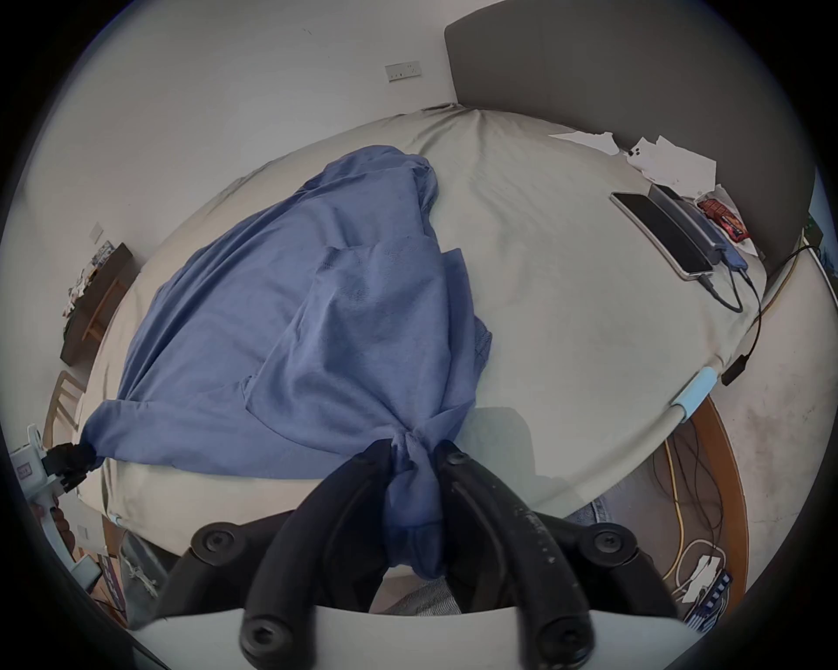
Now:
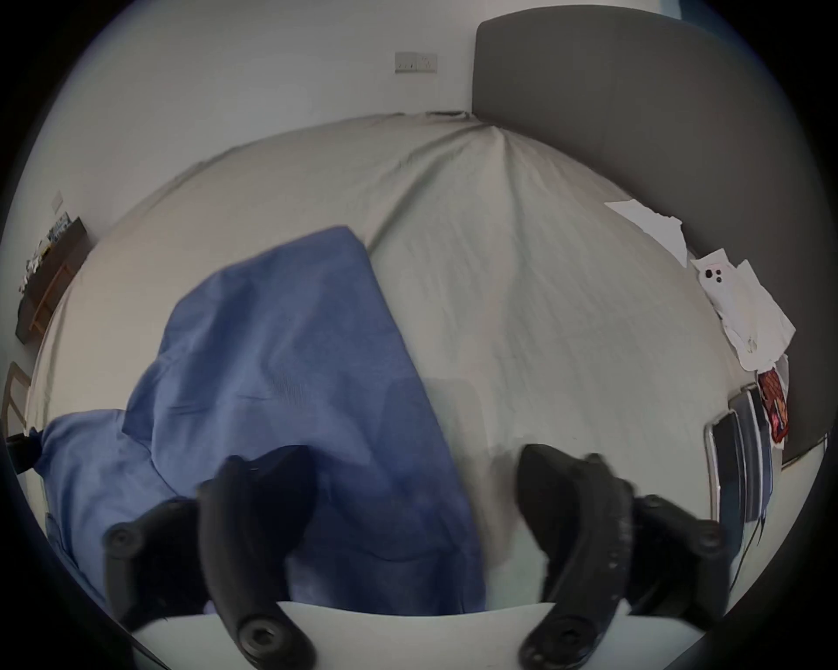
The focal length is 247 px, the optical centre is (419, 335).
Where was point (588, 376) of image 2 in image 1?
[513, 177]
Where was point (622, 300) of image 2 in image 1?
[539, 161]
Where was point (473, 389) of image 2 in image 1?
[461, 182]
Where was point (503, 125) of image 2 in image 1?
[483, 107]
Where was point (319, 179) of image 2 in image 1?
hidden
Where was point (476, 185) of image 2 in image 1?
[460, 140]
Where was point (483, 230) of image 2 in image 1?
[463, 153]
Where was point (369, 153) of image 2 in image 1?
[391, 139]
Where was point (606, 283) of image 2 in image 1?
[530, 158]
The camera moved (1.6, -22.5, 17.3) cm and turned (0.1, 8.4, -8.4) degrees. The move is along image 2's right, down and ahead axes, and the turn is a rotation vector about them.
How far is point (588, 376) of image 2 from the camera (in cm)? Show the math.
In image 1: (513, 177)
Lens distortion: too large to triangulate
Depth ≈ 12.6 cm
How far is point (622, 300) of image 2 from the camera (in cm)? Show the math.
In image 1: (539, 161)
Lens distortion: too large to triangulate
Depth ≈ 16.4 cm
